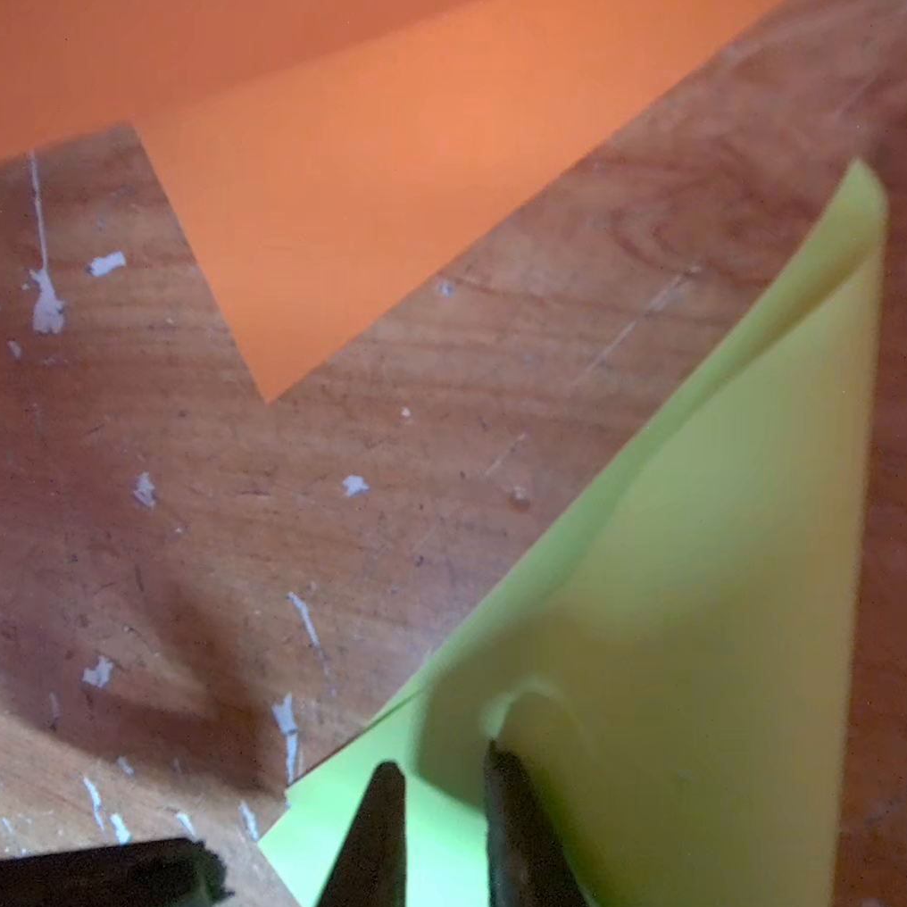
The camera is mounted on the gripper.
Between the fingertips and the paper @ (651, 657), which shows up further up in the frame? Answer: the paper @ (651, 657)
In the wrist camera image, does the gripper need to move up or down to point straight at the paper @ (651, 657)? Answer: up
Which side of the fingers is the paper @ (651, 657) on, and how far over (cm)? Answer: right: 2.9 cm
